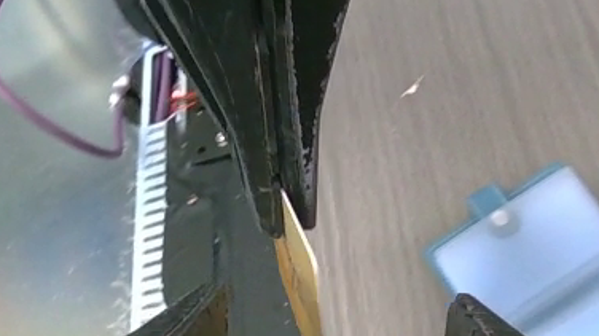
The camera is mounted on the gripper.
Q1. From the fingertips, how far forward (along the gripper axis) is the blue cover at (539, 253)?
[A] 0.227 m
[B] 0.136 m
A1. B

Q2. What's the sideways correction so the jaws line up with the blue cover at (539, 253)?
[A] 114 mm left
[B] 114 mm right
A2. B

